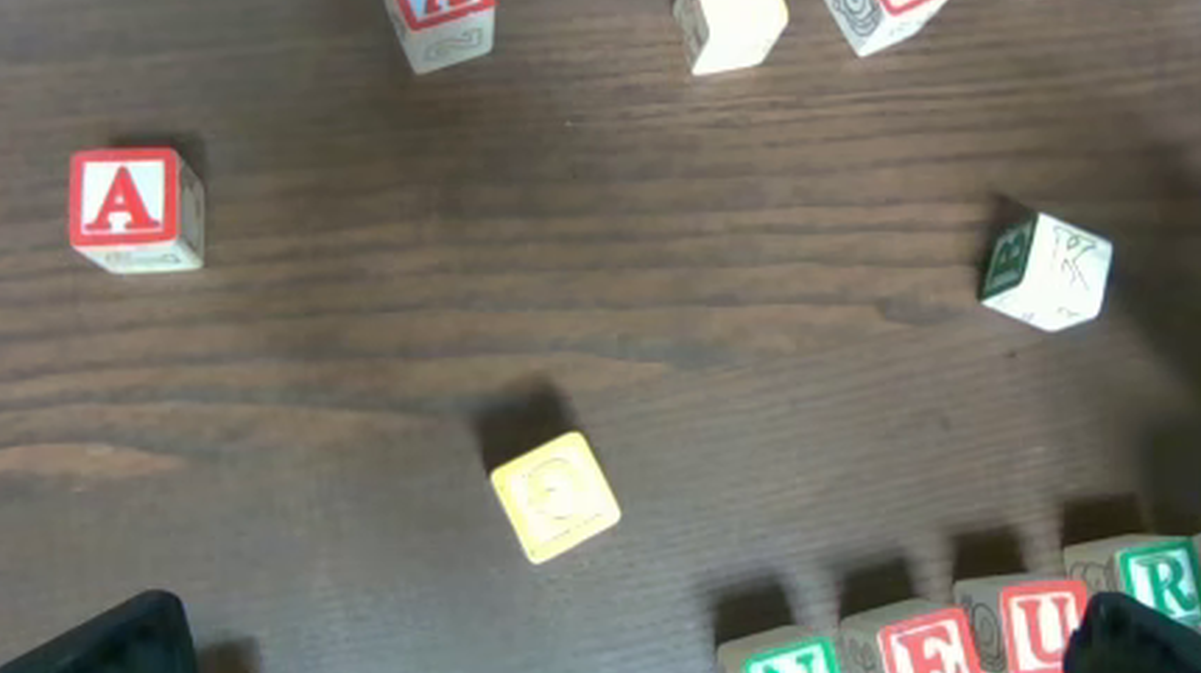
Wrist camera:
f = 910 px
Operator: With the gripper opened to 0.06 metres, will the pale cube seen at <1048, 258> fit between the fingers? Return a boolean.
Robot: true
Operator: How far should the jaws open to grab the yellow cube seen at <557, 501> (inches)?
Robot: 1.2 inches
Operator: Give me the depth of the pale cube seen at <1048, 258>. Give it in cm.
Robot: 31.4 centimetres
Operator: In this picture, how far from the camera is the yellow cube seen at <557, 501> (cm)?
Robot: 27.0 centimetres
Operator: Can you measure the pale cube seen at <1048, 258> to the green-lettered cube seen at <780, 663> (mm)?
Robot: 166 millimetres
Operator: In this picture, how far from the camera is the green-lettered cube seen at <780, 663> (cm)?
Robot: 27.1 centimetres
